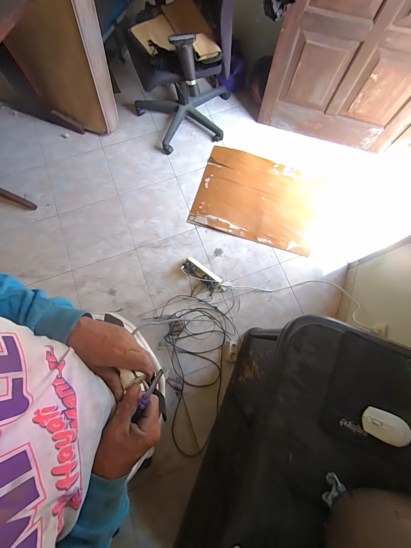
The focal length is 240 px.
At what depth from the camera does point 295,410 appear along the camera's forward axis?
1.795 ft

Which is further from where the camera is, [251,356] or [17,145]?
[17,145]

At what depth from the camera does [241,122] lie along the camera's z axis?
175.4 cm

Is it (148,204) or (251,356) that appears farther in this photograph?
(148,204)

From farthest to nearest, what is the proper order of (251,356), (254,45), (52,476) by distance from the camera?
(254,45)
(251,356)
(52,476)

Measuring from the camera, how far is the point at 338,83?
1.373m

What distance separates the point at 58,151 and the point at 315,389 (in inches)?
79.11

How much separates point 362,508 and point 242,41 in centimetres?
217.8

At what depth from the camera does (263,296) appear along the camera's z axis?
4.741 feet

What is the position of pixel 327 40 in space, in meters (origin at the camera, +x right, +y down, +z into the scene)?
(0.623, -1.189, 1.224)

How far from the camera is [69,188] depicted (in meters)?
1.585

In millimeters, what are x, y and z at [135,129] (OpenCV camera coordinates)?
(-507, -1053, 1746)

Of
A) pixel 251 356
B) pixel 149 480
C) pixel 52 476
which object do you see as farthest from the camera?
pixel 149 480

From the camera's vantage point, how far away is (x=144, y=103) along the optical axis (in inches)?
68.05

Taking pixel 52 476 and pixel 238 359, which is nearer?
pixel 52 476

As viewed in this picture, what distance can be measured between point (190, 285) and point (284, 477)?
3.354 ft

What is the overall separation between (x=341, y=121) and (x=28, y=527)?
6.811 ft

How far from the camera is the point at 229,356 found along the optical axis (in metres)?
1.319

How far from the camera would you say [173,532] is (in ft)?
3.745

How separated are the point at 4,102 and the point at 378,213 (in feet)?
9.667

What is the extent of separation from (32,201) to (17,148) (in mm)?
421

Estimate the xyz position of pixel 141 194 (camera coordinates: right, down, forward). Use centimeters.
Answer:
(-43.3, -53.2, 161.2)

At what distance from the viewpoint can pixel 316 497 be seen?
502 millimetres
